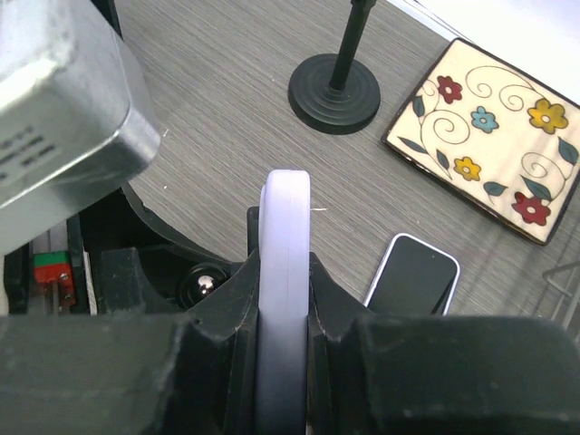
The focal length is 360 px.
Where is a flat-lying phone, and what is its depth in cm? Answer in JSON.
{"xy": [413, 283], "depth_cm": 35.1}
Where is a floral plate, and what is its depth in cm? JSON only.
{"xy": [480, 126], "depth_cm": 42.7}
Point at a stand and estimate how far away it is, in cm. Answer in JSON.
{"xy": [333, 91], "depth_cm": 41.3}
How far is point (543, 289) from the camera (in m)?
0.372
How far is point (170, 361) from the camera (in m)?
0.038
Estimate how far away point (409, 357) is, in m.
0.031
